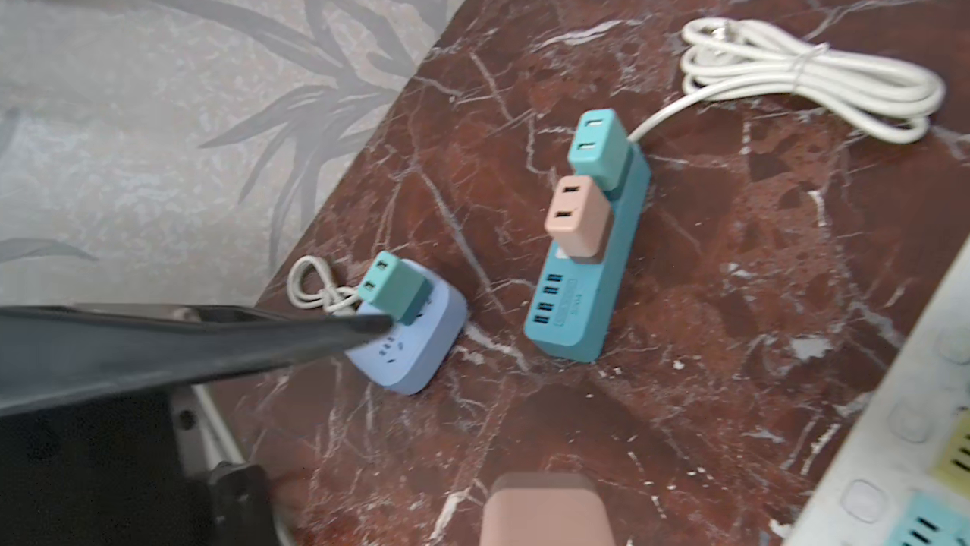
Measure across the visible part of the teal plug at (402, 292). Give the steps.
Physical span ≈ 5.0 cm
Edge pixels: (367, 271), (423, 305)
Apparent span = √((423 − 367)² + (305 − 271)²) = 66 px
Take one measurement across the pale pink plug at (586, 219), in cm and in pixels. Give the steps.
Physical span ≈ 4.6 cm
Edge pixels: (548, 210), (611, 226)
Apparent span = √((611 − 548)² + (226 − 210)²) = 65 px
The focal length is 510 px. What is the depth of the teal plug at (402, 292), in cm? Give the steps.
Distance from the camera = focal length × physical span / apparent span = 510 × 5.0 / 66 = 38.6 cm
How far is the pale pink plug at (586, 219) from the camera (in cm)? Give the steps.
Distance from the camera = focal length × physical span / apparent span = 510 × 4.6 / 65 = 36.1 cm
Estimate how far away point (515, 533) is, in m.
0.091
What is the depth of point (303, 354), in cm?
10.6
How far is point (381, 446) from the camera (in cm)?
44.0
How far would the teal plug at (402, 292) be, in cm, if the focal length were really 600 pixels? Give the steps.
Distance from the camera = focal length × physical span / apparent span = 600 × 5.0 / 66 = 45.5 cm
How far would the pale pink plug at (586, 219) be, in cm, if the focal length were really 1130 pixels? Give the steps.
Distance from the camera = focal length × physical span / apparent span = 1130 × 4.6 / 65 = 80.0 cm
